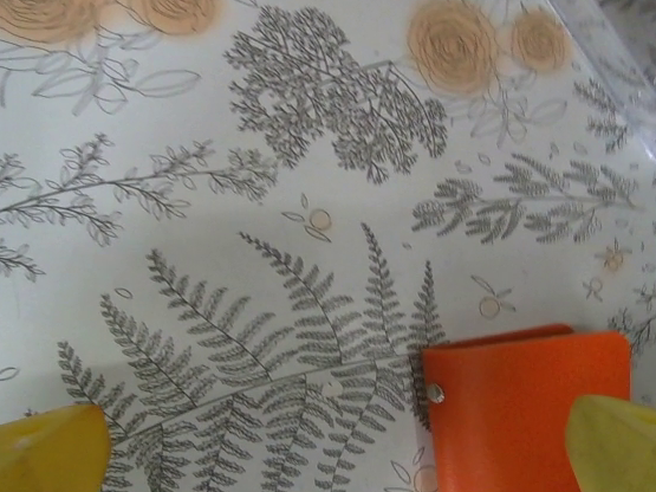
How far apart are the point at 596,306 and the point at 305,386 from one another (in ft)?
0.41

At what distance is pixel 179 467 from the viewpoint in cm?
14.1

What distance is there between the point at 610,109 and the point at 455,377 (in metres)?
0.14

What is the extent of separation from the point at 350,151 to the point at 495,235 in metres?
0.07

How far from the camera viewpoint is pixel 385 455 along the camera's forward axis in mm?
159

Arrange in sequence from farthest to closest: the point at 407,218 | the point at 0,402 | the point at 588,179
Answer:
the point at 588,179, the point at 407,218, the point at 0,402

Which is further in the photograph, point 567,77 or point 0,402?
point 567,77

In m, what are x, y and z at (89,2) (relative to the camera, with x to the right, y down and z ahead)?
(-0.078, -0.079, 0.150)

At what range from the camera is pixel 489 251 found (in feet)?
0.58

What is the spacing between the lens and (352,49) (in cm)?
17.3

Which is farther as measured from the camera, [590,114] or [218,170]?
[590,114]

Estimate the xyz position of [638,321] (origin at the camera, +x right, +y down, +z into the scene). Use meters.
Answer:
(0.132, 0.032, 0.194)

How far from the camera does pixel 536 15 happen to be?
0.20m

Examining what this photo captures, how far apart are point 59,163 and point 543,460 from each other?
18.4cm

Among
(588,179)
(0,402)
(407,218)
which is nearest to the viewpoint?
(0,402)

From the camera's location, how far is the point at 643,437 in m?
0.07

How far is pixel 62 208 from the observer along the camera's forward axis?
0.462ft

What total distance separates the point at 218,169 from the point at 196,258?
0.03 meters

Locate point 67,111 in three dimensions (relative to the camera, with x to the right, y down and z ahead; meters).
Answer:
(-0.082, -0.042, 0.144)

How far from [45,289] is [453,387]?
13.3 cm

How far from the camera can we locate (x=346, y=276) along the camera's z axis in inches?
6.39

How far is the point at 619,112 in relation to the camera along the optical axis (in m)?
0.20

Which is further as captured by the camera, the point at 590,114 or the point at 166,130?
the point at 590,114
